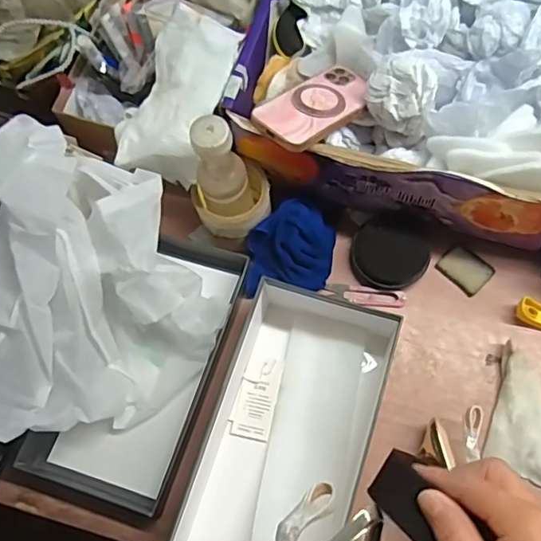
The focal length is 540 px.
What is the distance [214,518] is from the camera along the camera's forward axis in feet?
1.879

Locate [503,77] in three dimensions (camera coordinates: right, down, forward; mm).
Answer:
(237, -195, 553)

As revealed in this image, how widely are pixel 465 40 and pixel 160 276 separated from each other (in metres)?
0.413

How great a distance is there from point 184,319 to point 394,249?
0.855 feet

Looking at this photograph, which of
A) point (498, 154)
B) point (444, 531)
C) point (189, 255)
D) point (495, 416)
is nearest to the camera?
point (444, 531)

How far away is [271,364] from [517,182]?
0.327 metres

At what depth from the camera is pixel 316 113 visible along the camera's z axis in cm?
58.5

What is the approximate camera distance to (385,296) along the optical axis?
647 millimetres

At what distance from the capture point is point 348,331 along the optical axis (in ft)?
2.064

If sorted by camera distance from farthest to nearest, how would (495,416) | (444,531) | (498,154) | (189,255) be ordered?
1. (189,255)
2. (495,416)
3. (498,154)
4. (444,531)

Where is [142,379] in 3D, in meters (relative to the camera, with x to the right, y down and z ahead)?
(-0.148, 0.128, 0.632)

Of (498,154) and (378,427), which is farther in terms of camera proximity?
(378,427)

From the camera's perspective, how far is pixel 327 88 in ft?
2.030

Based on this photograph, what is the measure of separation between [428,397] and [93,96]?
0.529m

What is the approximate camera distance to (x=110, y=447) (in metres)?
0.605

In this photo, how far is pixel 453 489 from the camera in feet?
1.056

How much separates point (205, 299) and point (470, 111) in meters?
0.349

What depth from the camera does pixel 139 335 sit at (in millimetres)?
648

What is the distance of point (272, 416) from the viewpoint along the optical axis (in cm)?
60.8

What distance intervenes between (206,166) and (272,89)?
12.8 cm

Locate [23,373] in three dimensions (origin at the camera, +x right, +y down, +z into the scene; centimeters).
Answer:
(-24.1, 10.1, 53.8)

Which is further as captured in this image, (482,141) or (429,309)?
(429,309)

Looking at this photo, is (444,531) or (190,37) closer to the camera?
(444,531)
